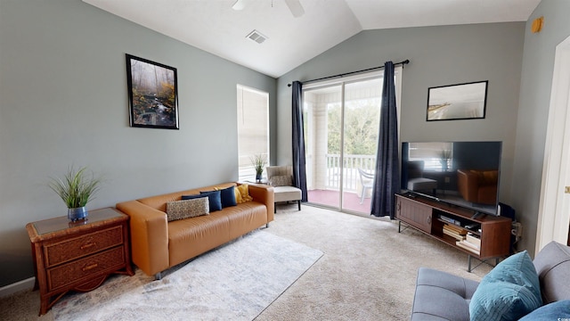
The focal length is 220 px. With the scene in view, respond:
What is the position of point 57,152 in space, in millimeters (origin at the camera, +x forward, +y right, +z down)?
(2031, -2150, -72)

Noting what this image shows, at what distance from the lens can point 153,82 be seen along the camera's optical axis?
2.67 m

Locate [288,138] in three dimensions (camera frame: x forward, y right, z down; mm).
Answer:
(4562, 66, -463)

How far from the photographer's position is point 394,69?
3.27m

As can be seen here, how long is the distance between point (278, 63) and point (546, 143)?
365cm

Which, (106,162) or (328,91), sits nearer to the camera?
(106,162)

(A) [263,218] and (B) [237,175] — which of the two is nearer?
(A) [263,218]

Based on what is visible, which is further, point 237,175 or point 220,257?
point 237,175

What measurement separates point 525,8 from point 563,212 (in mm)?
2092

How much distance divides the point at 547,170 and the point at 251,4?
11.2 ft

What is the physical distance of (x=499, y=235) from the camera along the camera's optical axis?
211 centimetres

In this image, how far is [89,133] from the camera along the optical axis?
2213 mm

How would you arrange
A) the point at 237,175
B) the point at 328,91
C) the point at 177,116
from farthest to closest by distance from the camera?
1. the point at 328,91
2. the point at 237,175
3. the point at 177,116

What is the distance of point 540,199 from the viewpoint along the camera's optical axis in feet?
6.67

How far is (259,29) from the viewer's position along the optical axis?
117 inches

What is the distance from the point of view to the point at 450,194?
2.53m

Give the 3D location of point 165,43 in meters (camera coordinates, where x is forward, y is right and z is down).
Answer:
(2.78, -1.55, -1.51)

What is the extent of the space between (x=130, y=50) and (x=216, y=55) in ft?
4.04

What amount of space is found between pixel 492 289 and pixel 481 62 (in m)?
2.87

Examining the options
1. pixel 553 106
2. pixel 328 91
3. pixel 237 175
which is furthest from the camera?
pixel 328 91

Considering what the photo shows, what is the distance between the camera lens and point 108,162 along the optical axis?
7.71 feet

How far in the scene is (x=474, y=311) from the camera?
0.96 meters

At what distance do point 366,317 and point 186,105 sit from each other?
3.16m
